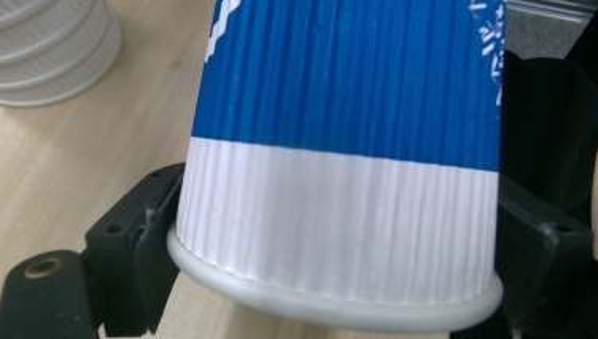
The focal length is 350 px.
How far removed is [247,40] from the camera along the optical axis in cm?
6.0

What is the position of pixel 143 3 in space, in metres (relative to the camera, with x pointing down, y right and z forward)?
(-0.096, -0.090, 0.193)

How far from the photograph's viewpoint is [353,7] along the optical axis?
5.6 centimetres

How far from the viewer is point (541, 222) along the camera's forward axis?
0.07 m

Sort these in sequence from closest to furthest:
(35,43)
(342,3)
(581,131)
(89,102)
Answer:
1. (342,3)
2. (35,43)
3. (89,102)
4. (581,131)

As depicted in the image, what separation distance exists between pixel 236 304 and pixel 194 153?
8.9cm

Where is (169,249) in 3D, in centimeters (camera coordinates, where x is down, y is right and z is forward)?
(1.7, -2.7, 7.2)

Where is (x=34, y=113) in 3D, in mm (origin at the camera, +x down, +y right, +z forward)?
(-27, -130, 163)

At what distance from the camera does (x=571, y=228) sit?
0.07 metres

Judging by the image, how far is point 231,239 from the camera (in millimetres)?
61

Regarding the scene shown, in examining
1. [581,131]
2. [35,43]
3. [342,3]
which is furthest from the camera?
[581,131]

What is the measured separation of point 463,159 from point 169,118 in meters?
0.14

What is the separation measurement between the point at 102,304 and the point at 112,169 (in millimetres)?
104

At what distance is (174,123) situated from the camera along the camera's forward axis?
165 millimetres

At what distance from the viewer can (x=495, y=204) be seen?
2.55 inches

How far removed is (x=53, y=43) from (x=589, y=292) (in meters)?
0.19

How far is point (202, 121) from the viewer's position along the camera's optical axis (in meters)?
0.07

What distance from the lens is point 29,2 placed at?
0.12m

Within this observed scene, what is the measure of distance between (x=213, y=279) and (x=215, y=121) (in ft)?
0.09

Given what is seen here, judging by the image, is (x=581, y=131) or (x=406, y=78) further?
(x=581, y=131)

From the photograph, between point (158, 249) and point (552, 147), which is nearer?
point (158, 249)
